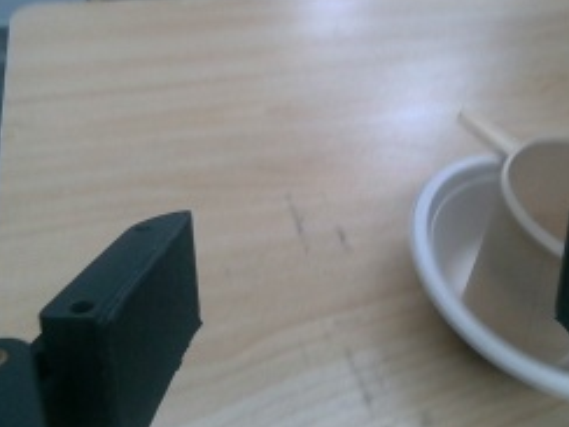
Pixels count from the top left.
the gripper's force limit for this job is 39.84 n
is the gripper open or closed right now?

it's open.

How far is the bowl near column 444, row 222 from me, looking through this camera in centimeters?

25

Seen from the camera, which is farther off, the spot at column 78, row 369 or the spot at column 260, row 150?

spot at column 260, row 150

Estimate how far from the lens the spot at column 40, row 40 is. (Unit: centimeters)

39

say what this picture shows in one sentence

a dark gripper is over a light wooden table, with a pale grey bowl on the right that has a cup-like container in it.

Estimate how far the spot at column 495, row 1 lies from the bowl near column 444, row 222 in the physical scene. (Unit: centimeters)

36

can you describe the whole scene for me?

a light wood-grain tabletop with a few dark scuff marks fills most of the view. on the right there's a pale grey bowl, cut off by the edge of the photo, with a cup-like container in it and a pale stick-like piece poking out past the rim. dark gripper fingers show at the lower left and the right edge.

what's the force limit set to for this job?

it's set to 39.84 n.

